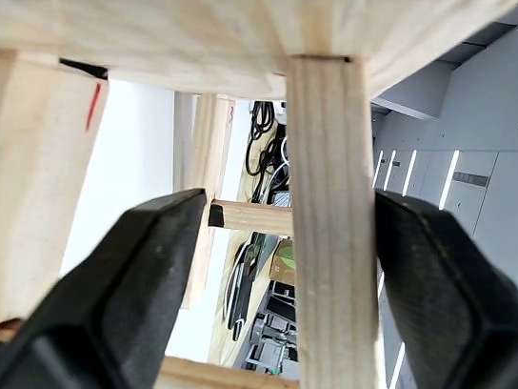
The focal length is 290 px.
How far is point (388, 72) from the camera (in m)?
0.10
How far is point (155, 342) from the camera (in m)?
0.07
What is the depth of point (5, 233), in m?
0.09
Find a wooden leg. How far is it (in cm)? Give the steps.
Pixel: (329, 129)
Edge pixels: (294, 224), (372, 221)
Span in pixels = √((372 − 294)² + (224 − 221)²) = 78 px
Physical span ≈ 2.1 cm
Depth = focal length × physical span / span in pixels = 290 × 2.1 / 78 = 7.8 cm
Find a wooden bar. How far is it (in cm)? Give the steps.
Pixel: (270, 219)
Edge pixels: (250, 230), (254, 203)
Span in pixels = √((254 − 250)² + (230 − 203)²) = 27 px
Physical span ≈ 2.2 cm
Depth = focal length × physical span / span in pixels = 290 × 2.2 / 27 = 23.6 cm
